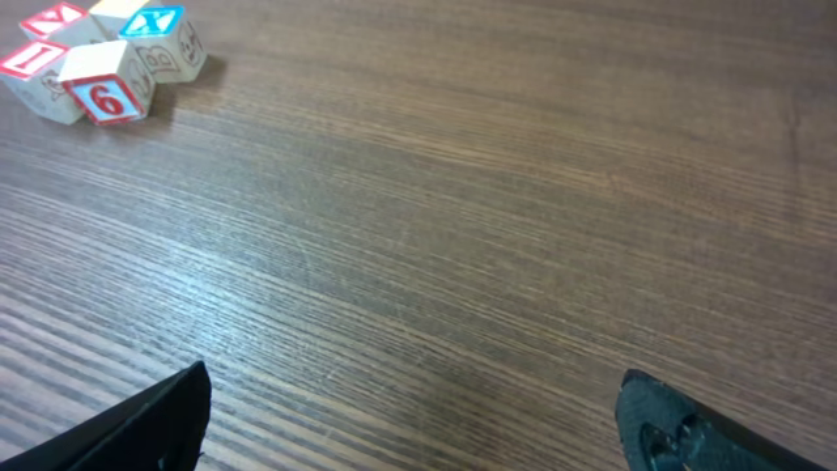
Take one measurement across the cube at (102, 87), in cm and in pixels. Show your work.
Real size ~ 3.9 cm
Edges: (80, 106), (138, 58)
Apparent size = sqrt((138 - 80)**2 + (106 - 58)**2) = 75 px
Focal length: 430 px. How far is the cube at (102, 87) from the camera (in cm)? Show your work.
Depth = focal length * real size / apparent size = 430 * 3.9 / 75 = 22.4 cm
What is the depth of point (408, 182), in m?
0.20
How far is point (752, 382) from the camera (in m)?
0.14
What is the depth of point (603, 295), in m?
0.16
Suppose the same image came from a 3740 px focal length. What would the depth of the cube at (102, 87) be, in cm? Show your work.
Depth = focal length * real size / apparent size = 3740 * 3.9 / 75 = 194.5 cm
